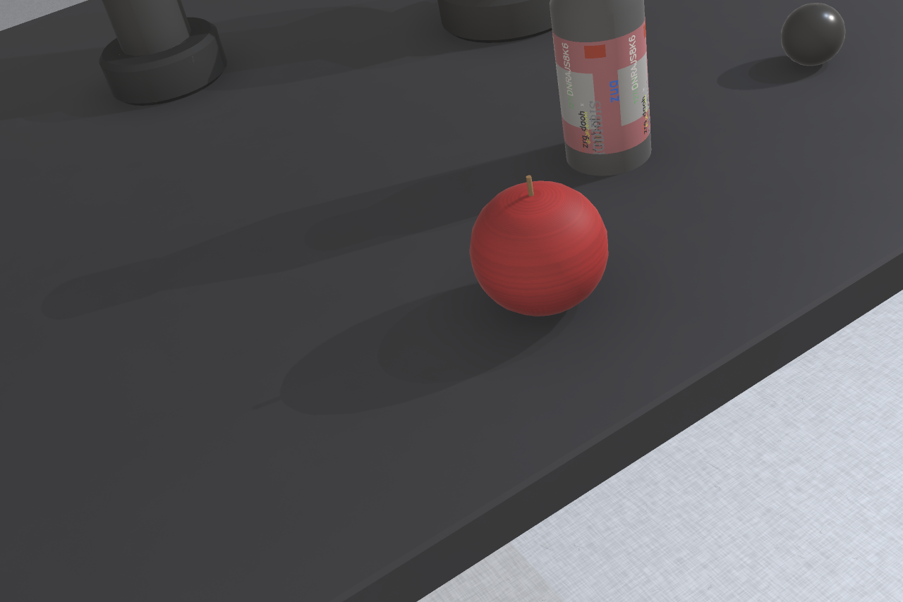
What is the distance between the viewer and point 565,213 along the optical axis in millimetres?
459

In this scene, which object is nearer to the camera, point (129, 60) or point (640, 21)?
point (640, 21)

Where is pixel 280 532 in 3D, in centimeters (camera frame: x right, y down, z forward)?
(-7.2, 9.7, 41.2)

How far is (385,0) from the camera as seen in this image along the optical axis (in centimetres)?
87.8

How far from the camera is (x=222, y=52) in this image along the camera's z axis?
80.5 cm

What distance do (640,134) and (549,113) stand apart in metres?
0.099

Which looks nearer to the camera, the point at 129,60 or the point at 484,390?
the point at 484,390

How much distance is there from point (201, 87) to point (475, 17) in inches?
8.87

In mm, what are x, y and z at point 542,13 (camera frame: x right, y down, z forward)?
(69, -220, 750)

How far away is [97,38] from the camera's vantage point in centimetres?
92.7

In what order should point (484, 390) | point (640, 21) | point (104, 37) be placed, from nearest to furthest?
point (484, 390) < point (640, 21) < point (104, 37)

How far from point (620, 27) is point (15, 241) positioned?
1.343 feet

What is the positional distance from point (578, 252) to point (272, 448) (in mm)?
168

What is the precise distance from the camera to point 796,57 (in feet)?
2.100

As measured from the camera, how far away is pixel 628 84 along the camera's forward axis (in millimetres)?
554

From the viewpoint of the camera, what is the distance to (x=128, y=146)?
0.730 meters

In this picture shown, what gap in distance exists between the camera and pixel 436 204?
59.5cm

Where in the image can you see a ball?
[813, 34]
